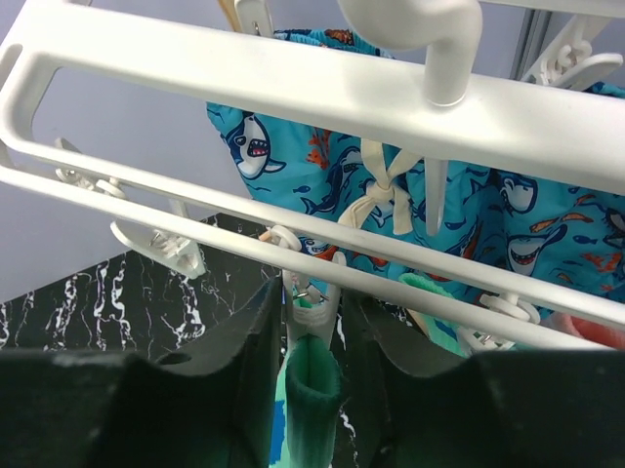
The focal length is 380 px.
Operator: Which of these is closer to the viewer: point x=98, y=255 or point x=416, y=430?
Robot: Point x=416, y=430.
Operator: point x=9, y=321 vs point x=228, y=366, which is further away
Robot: Point x=9, y=321.
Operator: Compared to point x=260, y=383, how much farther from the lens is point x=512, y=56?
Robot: Roughly 0.474 m.
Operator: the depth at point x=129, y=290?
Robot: Roughly 0.698 m.
